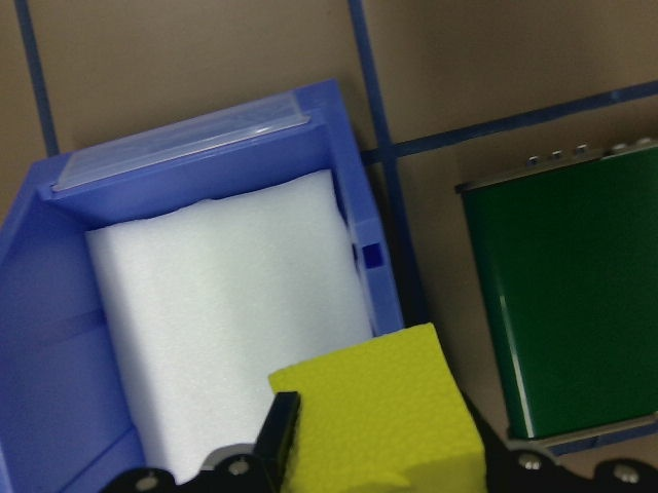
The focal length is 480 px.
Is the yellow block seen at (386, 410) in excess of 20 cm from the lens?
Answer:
no
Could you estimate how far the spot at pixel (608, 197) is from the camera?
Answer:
26.0 cm
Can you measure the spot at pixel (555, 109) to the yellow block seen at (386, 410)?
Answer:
27.9 cm
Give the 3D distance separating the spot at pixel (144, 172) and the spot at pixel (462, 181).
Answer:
21.0 cm
